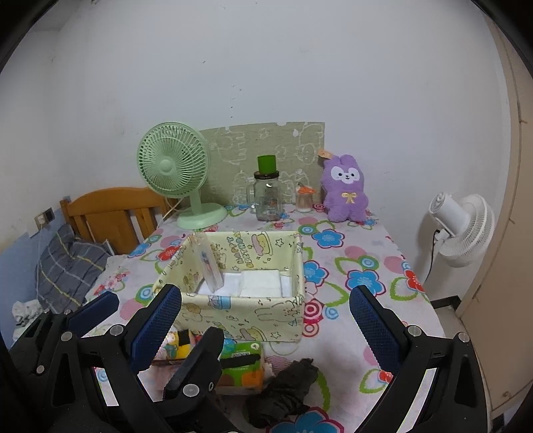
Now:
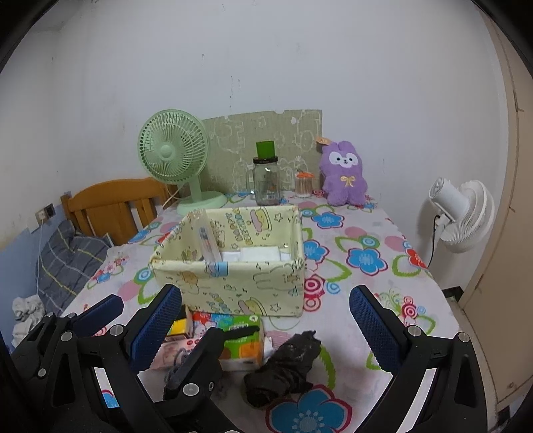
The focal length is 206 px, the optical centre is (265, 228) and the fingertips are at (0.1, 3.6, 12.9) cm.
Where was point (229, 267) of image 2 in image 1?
[232, 302]
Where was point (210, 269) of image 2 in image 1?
[213, 303]
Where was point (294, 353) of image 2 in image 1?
[292, 381]
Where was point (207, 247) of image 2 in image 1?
[208, 271]
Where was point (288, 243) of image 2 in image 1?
[289, 267]
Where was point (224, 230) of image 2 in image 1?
[225, 253]
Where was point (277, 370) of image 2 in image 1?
[277, 397]
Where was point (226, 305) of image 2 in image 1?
[228, 332]
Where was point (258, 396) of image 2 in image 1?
[259, 420]
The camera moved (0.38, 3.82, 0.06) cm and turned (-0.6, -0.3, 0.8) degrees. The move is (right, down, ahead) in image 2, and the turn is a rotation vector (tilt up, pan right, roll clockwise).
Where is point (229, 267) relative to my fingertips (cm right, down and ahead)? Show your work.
Same point in image 1: (232, 302)
Lens distortion: too large to triangulate
Depth by eye ≈ 21.5 cm
Right of the camera = (x − centre x) × depth / focal length = (229 − 265) × 21.5 / 206 = -3.8 cm
Down from the camera = (y − centre y) × depth / focal length = (267 − 228) × 21.5 / 206 = 4.1 cm
From the fingertips = (right, down, depth) − fingertips = (-3.8, 4.1, 21.5) − (0.1, 3.6, 12.9) = (-3.9, 0.5, 8.6) cm
Between the fingers? no
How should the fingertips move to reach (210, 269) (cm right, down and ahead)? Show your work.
Same point in image 1: (213, 303)
Lens distortion: too large to triangulate
Depth by eye ≈ 21.9 cm
Right of the camera ≈ -6.0 cm
Down from the camera ≈ 4.6 cm
From the fingertips = (right, down, depth) − fingertips = (-6.0, 4.6, 21.9) − (0.1, 3.6, 12.9) = (-6.1, 1.0, 9.0) cm
Between the fingers? no
